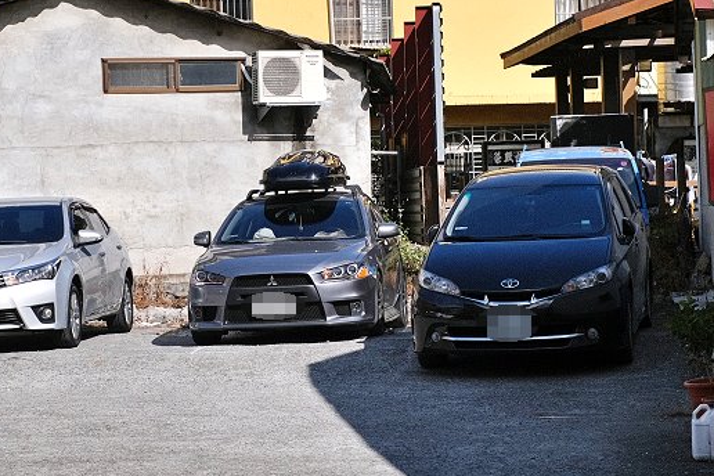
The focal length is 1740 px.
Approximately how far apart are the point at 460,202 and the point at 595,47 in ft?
53.6

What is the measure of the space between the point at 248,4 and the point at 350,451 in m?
25.8

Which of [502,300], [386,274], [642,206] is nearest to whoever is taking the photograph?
[502,300]

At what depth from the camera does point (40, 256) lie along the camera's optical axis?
1756 cm

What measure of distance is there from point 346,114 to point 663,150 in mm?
8121

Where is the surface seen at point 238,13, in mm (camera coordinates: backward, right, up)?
(-35865, -2433, 4626)

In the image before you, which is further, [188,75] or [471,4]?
[471,4]

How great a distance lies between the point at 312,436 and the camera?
11.5m

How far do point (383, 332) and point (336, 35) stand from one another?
18965 mm

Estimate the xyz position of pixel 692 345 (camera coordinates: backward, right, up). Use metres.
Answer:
(-12.25, 2.31, -0.74)

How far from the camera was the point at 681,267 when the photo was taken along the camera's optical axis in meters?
23.1

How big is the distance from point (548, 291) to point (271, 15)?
22.5m

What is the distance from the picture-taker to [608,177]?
16632 millimetres

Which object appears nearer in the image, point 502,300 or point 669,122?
point 502,300

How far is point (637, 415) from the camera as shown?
39.2 ft

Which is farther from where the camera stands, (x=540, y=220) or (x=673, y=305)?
(x=673, y=305)

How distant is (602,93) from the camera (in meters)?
33.3

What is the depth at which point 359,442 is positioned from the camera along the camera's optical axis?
11.2 metres

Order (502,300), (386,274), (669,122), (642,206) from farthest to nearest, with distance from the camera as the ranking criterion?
(669,122) → (642,206) → (386,274) → (502,300)

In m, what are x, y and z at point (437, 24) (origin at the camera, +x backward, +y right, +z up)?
(-25.80, 1.18, 3.14)

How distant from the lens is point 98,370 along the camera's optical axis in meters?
15.7

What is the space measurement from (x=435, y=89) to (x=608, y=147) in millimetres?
3192

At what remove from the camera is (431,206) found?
26.3 m
